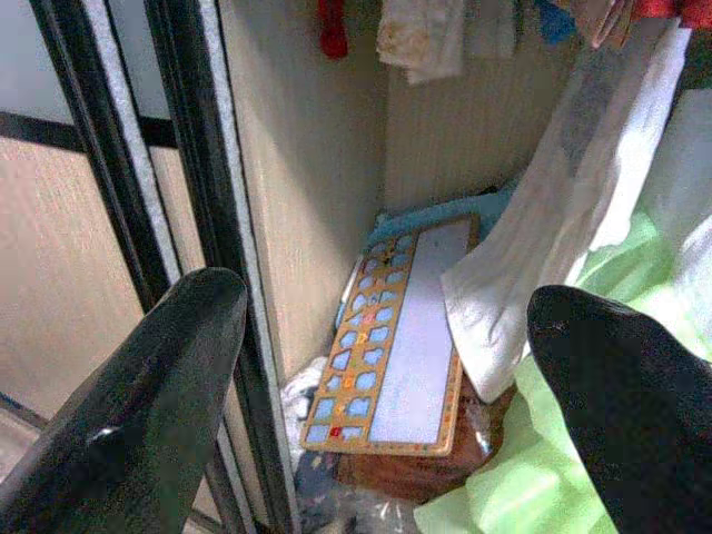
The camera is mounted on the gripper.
Prompt: Find the patterned board. Give the pixel, then the depth in metres.
Response: (395, 335), 0.613 m

Prompt: Of the surface at (389, 236) and the surface at (272, 377), which has the smaller depth?
Response: the surface at (272, 377)

